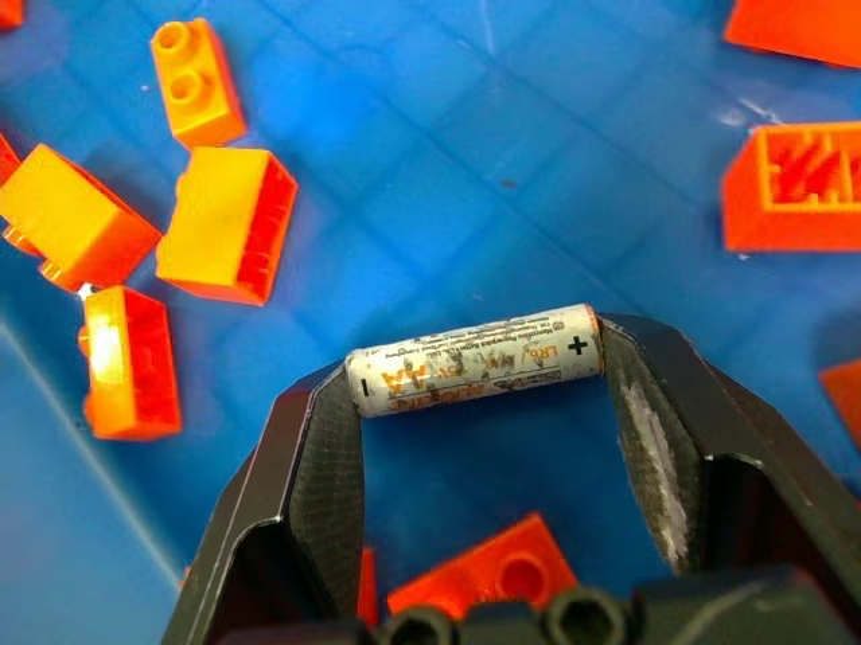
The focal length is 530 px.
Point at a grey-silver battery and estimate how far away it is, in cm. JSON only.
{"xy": [471, 360], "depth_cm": 10.0}
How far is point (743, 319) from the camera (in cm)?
10.9
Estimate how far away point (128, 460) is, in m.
0.121
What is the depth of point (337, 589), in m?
0.071
